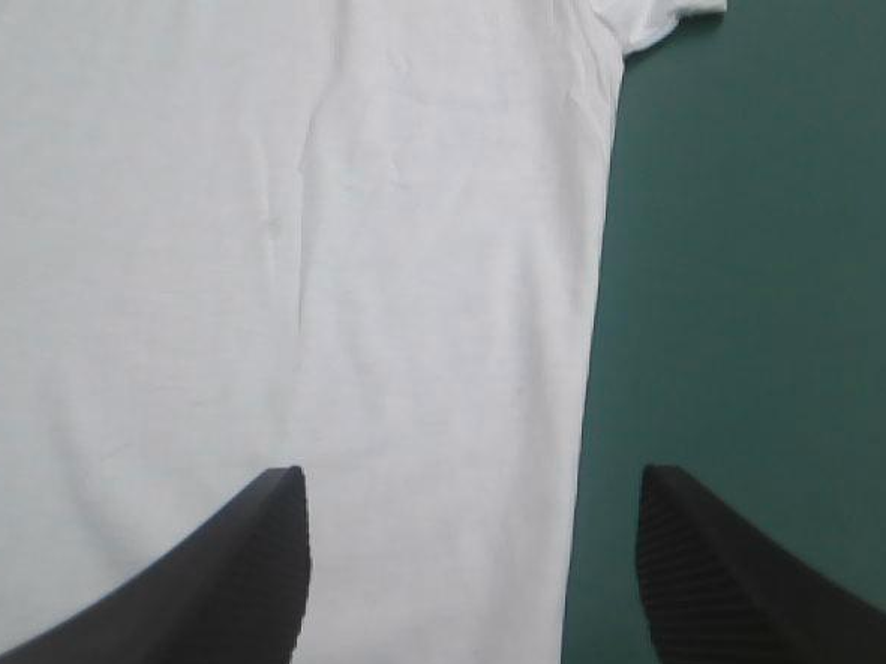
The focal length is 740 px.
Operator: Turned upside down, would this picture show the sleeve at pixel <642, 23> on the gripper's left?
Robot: yes
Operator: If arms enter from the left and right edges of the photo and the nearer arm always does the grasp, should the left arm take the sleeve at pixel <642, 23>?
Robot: no
